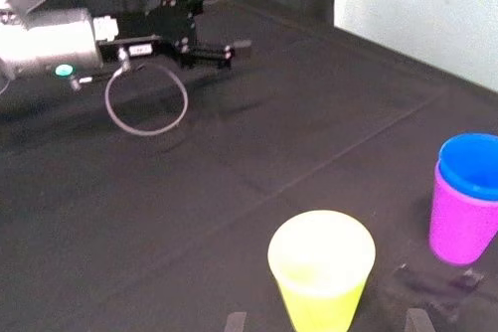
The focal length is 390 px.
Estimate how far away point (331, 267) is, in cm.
27.6
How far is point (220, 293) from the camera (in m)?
0.314
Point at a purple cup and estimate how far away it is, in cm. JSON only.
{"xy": [464, 221], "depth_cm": 28.2}
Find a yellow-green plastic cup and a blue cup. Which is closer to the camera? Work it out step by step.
Yellow-green plastic cup: at (321, 254), depth ≈ 27.2 cm
Blue cup: at (484, 166), depth ≈ 30.8 cm
Depths: 27.2 < 30.8
Closer to the camera: yellow-green plastic cup
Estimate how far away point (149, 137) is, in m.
0.472
